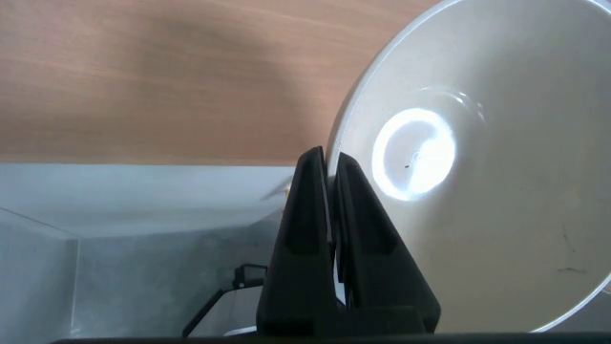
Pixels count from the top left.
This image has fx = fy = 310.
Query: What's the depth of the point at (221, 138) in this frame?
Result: 25.9 cm.
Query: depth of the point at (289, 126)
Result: 28.6 cm.
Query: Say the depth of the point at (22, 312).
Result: 56.4 cm.
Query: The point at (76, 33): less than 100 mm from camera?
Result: No.
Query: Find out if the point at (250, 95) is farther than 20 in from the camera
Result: No.
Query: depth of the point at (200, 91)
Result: 25.9 cm.
